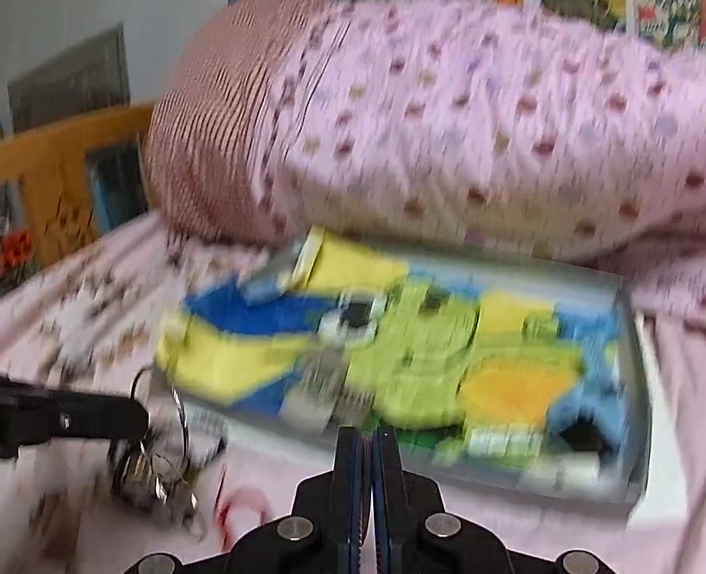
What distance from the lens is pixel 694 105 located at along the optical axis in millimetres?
255

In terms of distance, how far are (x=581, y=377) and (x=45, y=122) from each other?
2.06 metres

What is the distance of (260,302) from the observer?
1.406 feet

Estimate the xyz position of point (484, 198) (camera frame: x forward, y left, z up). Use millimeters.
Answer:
(370, -114, 79)

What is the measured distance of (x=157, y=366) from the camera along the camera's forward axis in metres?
0.31

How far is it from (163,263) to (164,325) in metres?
0.23

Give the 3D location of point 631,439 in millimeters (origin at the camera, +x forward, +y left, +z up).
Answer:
(229, -177, -93)

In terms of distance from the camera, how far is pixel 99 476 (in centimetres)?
24.3

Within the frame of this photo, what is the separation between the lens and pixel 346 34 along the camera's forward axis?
0.49 meters

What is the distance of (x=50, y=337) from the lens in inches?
15.79

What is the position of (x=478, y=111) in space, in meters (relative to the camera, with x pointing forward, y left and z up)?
(0.366, -0.111, 0.159)

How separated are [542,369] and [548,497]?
0.449 feet

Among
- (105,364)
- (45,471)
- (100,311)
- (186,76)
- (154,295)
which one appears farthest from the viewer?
(186,76)

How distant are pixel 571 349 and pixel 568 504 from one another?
0.17m

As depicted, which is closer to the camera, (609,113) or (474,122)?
(609,113)

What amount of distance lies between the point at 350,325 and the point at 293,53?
13.72 inches

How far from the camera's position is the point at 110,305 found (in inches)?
16.81

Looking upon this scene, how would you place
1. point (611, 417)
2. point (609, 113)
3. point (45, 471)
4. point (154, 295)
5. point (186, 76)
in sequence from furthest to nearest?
point (186, 76) → point (154, 295) → point (609, 113) → point (45, 471) → point (611, 417)

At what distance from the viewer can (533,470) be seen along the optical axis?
19.6cm

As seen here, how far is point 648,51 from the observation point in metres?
0.35

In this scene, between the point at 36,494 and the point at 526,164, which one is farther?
the point at 526,164

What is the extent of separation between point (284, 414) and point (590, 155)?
29.9 centimetres
